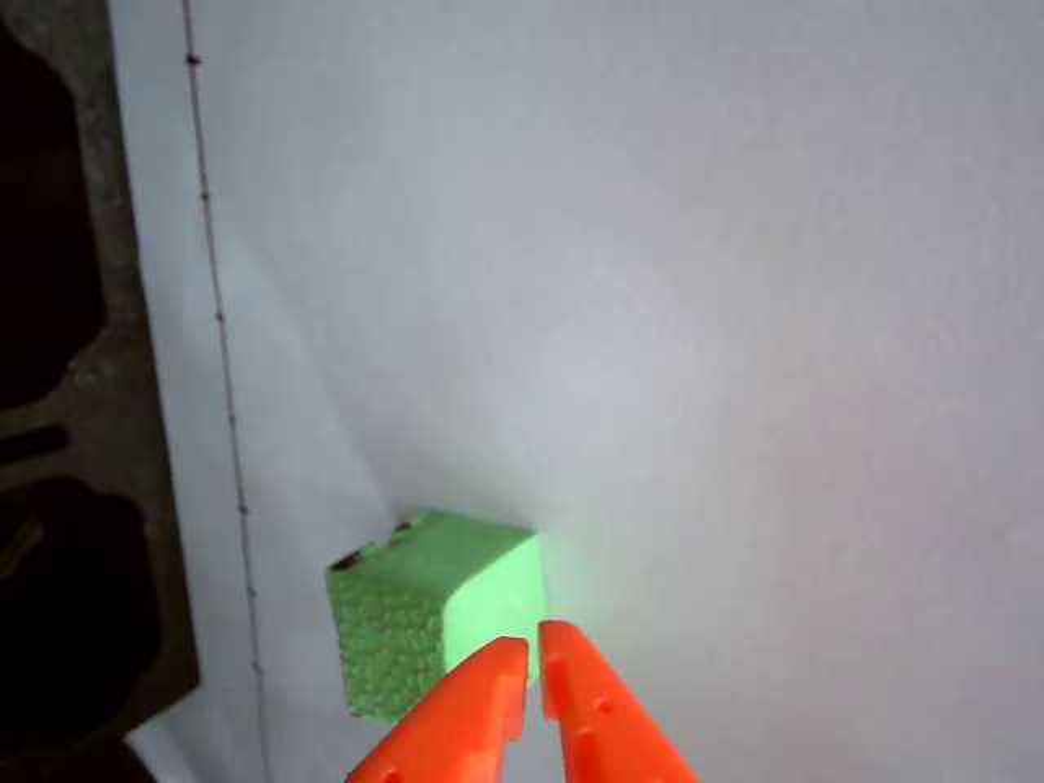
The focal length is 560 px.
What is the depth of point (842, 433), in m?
0.080
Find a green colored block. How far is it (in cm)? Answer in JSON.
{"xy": [454, 583], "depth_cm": 10.3}
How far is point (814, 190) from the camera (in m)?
0.075
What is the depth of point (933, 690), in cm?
8.1
